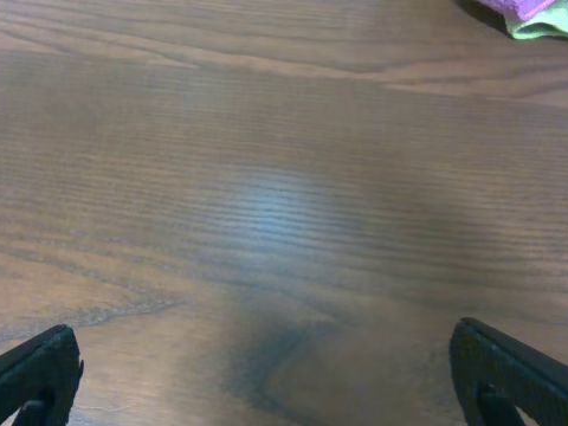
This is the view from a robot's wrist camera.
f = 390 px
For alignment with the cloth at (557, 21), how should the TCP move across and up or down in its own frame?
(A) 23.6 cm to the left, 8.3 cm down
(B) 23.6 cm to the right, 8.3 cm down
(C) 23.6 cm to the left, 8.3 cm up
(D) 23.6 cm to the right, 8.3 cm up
D
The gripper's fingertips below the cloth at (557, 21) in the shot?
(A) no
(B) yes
B
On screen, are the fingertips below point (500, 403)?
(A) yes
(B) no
B
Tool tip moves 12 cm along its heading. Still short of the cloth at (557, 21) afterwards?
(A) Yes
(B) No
A
